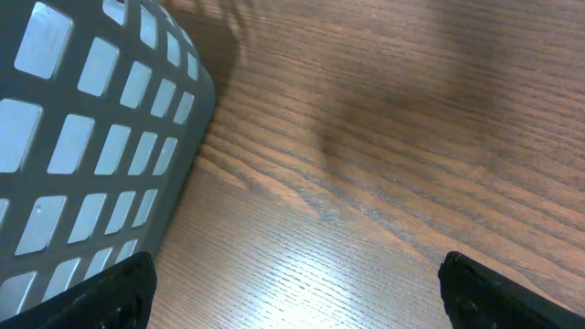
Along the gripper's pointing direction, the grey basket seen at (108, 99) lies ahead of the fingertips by 53 millimeters.
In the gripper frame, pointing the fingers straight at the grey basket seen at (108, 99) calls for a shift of 78 millimeters left and 43 millimeters up.
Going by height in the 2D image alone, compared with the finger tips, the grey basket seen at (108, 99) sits higher.
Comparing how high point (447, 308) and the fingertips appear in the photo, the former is lower.
